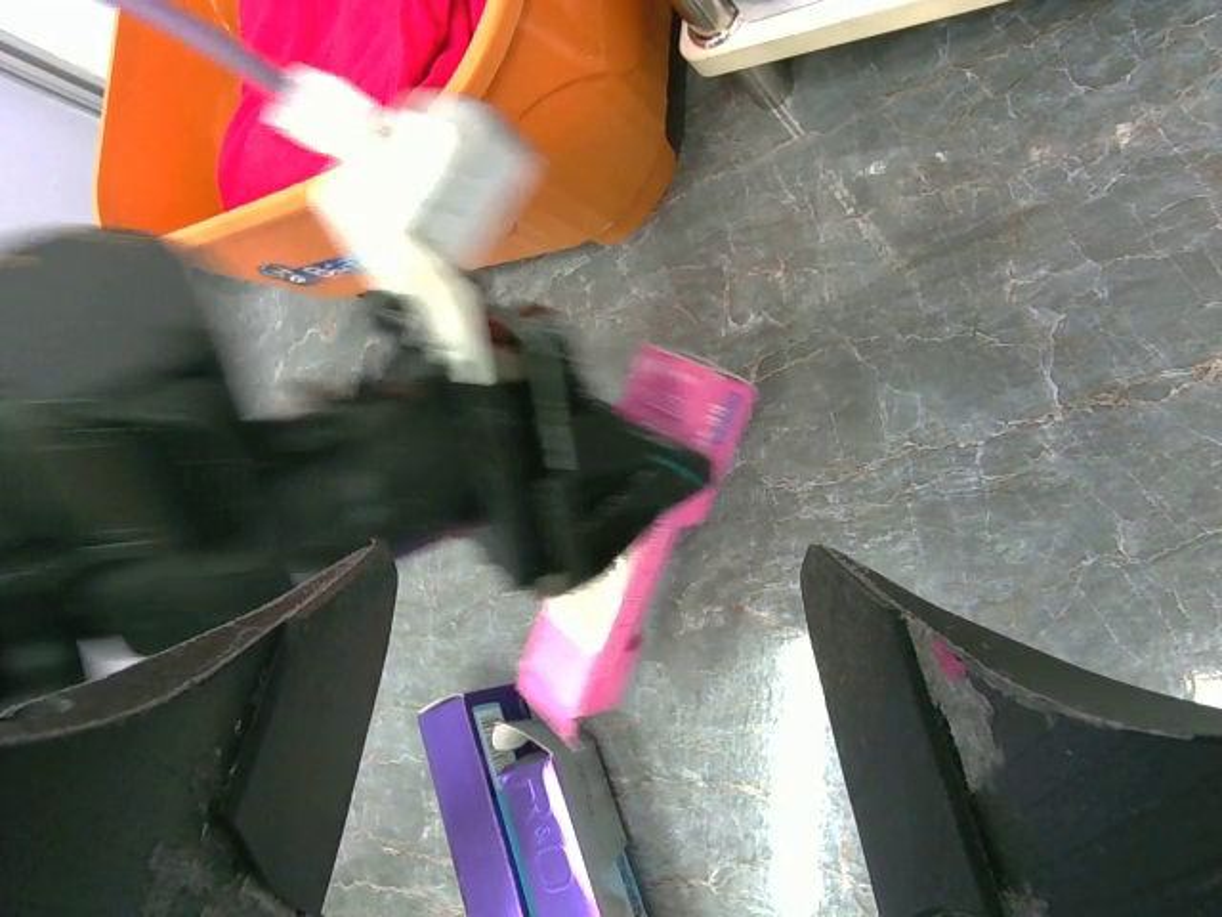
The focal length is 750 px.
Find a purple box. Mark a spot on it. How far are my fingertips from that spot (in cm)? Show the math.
Where the fingertips would meet: at (597, 564), depth ≈ 14.9 cm
Purple box: at (537, 839), depth ≈ 37.2 cm
Forward = object depth - fingertip depth = 37.2 - 14.9 = 22.3 cm
Right of the fingertips ≈ -3.3 cm
Down from the fingertips ≈ 16.9 cm
Total distance = √(forward² + right² + down²) = √(22.3² + (-3.3)² + 16.9²) = 28.2 cm
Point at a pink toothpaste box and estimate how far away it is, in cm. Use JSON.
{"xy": [575, 669], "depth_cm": 31.4}
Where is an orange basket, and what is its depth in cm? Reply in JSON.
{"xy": [569, 71], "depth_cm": 33.2}
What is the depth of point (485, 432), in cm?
22.1
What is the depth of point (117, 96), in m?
0.51
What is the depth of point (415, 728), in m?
0.50
